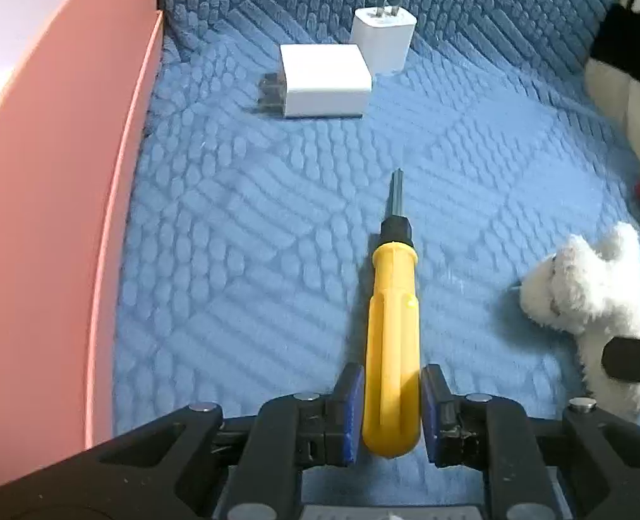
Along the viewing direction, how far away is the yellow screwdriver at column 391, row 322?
168 mm
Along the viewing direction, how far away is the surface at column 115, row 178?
206 mm
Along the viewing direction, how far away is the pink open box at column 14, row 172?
106 mm
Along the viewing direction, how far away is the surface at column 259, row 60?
325 mm
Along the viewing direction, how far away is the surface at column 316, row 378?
198 mm
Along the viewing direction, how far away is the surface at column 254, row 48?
329 mm
